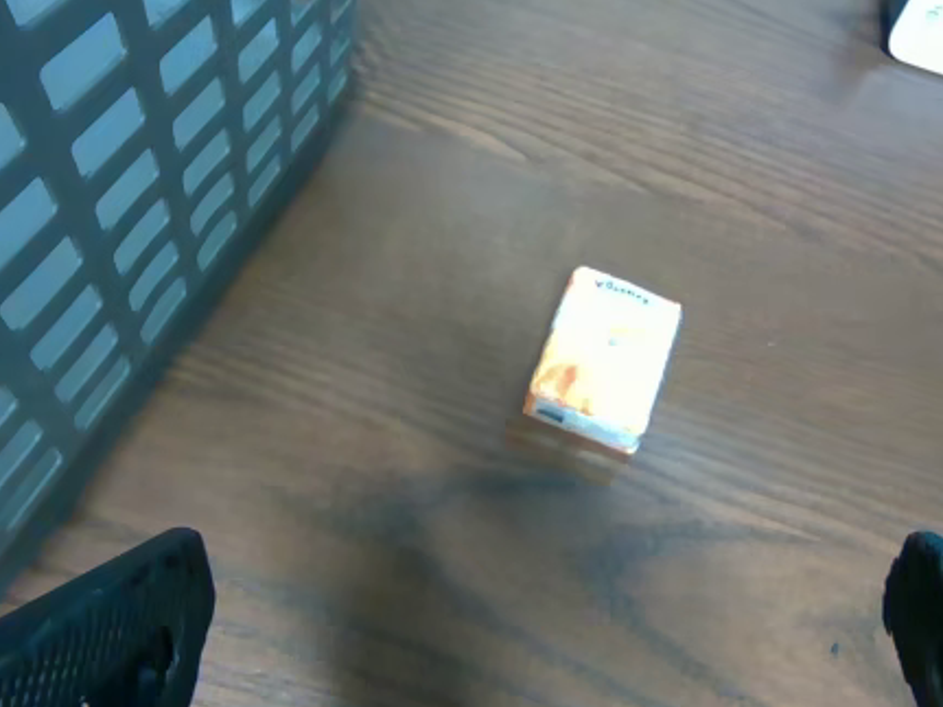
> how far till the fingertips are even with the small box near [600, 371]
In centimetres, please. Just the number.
19.5
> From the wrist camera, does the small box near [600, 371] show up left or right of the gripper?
right
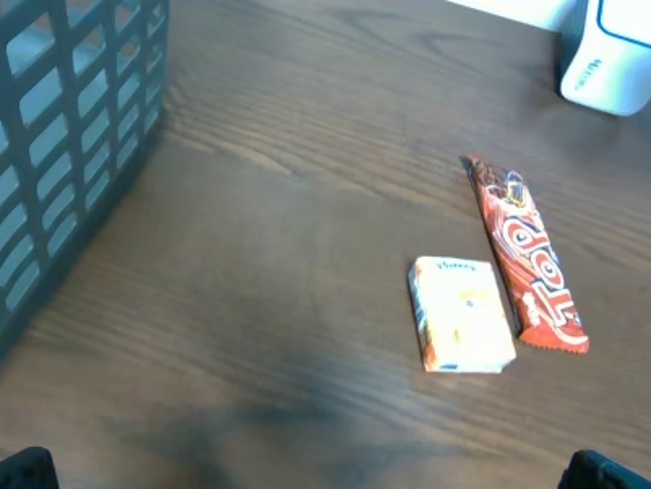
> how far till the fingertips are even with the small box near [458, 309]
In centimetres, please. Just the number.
21.8
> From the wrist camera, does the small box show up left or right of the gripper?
right
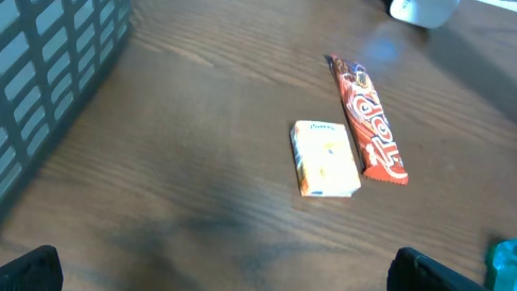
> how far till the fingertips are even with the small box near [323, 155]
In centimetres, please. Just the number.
22.5
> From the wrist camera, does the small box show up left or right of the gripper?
right
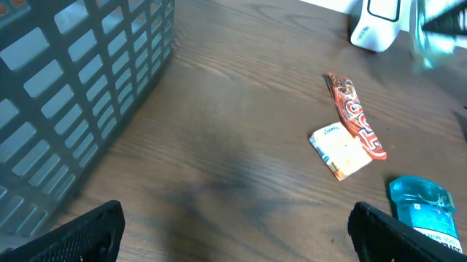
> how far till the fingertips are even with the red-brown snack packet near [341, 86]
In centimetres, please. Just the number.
33.3
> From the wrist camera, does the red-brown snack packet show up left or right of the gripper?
right
